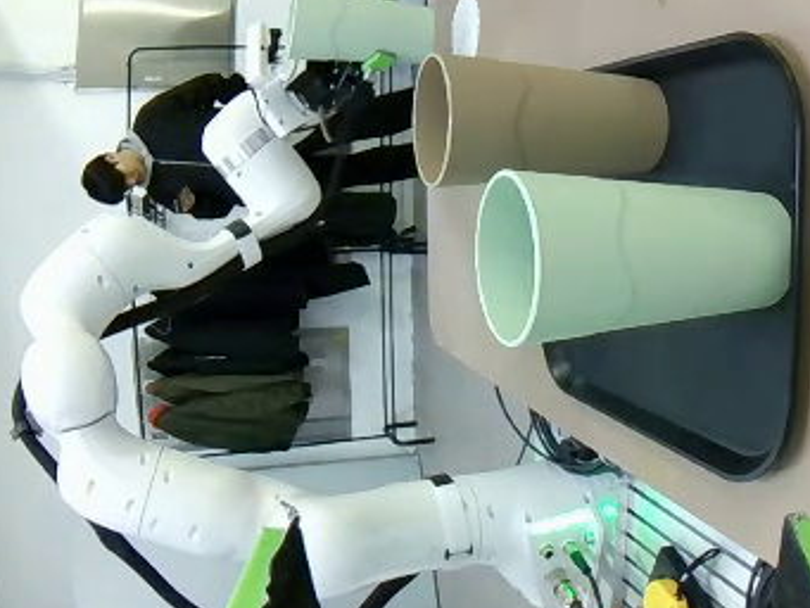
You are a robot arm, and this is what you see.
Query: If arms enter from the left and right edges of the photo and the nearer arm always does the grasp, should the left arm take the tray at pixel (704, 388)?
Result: no
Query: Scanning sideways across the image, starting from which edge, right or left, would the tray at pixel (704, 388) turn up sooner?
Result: right
